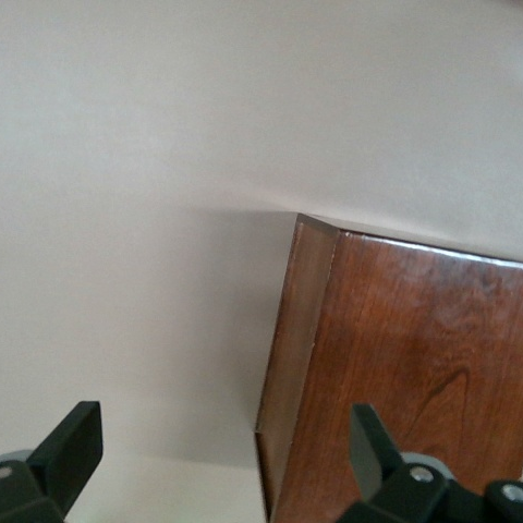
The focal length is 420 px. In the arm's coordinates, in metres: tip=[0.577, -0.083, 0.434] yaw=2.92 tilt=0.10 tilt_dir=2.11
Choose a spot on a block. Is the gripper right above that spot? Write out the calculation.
Block: pixel (442, 337)
Going straight down, the gripper lands at: (223, 261)
Error right in the image ≈ 0.212 m
Error up in the image ≈ -0.051 m
Image right, in the arm's axes = (cos(yaw), sin(yaw)) = (cos(2.92), sin(2.92)) = (-0.976, 0.220)
Image up, in the arm's axes = (-sin(yaw), cos(yaw)) = (-0.220, -0.976)
Move = error right × image right + error up × image up = 0.212 × (-0.976, 0.220) + (-0.051) × (-0.220, -0.976) = (-0.196, 0.096) m
Target = tip + move = (0.577, -0.083) + (-0.196, 0.096) = (0.381, 0.013) m
Distance to move = √((-0.196)² + 0.096²) = 0.218 m
Lined up (within 0.02 m)? 0.218 ≥ 0.02, so no
